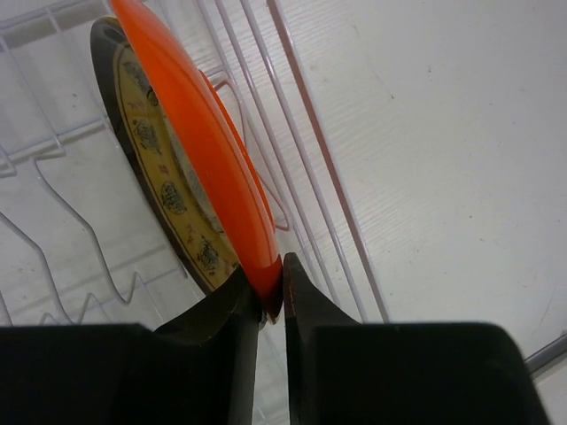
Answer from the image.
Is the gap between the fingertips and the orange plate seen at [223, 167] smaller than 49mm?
No
